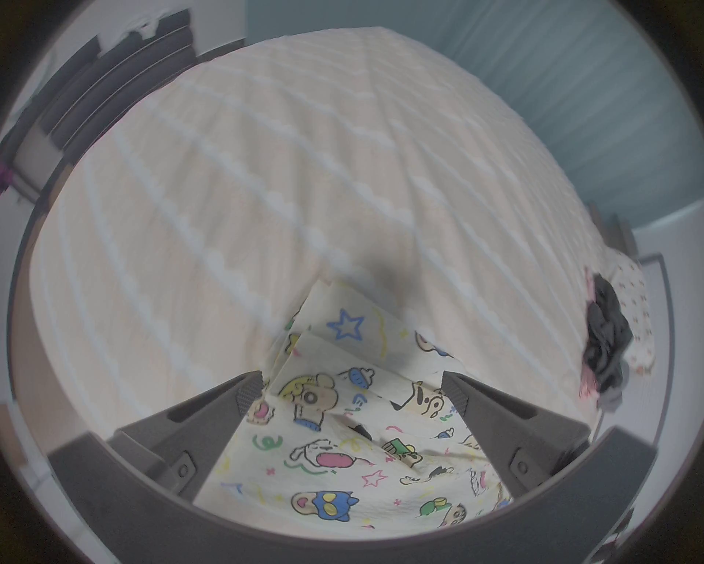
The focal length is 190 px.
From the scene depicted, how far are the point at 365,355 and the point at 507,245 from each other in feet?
0.882

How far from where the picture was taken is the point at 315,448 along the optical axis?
11.9 centimetres

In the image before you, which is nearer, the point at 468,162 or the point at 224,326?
the point at 224,326

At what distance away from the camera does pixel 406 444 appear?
0.469 feet

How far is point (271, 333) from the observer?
143 mm

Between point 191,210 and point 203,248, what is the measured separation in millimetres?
47

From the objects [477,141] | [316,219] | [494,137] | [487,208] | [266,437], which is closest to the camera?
[266,437]

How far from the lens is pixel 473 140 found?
0.268m

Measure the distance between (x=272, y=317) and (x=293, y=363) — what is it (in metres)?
0.042

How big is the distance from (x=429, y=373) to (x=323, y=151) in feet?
0.817

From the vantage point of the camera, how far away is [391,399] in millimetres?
129

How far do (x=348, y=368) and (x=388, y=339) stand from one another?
3.7 centimetres

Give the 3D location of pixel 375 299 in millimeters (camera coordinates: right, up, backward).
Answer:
(21, -15, -168)

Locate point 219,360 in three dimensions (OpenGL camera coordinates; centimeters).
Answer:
(-10.6, -6.3, -12.8)

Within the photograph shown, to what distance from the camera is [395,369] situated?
5.47 inches

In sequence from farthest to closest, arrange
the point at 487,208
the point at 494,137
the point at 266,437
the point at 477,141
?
1. the point at 494,137
2. the point at 477,141
3. the point at 487,208
4. the point at 266,437

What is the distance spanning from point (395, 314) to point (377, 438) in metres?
0.111

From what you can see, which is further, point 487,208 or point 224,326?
point 487,208

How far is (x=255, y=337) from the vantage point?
0.457ft

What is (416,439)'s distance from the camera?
0.141 m

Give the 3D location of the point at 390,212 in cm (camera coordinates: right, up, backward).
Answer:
(4.0, 7.1, -18.8)

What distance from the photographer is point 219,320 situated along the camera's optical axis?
0.441 ft

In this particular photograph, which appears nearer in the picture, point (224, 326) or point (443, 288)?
point (224, 326)
